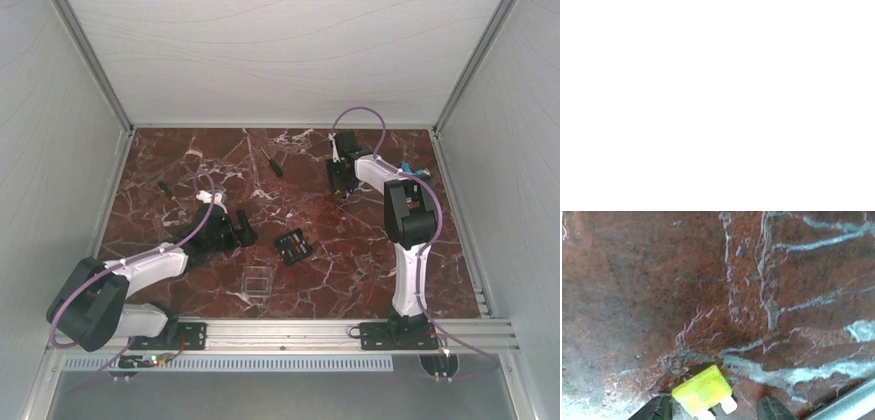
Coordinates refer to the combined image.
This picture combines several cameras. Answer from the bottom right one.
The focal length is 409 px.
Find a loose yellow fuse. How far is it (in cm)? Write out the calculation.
Location: (702, 392)
Opposite edges: (685, 410), (728, 383)
Span in pixels = √((728 − 685)² + (410 − 383)²) = 51 px
Actual span ≈ 1.9 cm
Depth = focal length × actual span ÷ span in pixels = 409 × 1.9 ÷ 51 = 15.2 cm
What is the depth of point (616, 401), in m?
0.150
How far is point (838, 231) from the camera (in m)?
0.128
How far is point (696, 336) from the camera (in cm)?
14.0
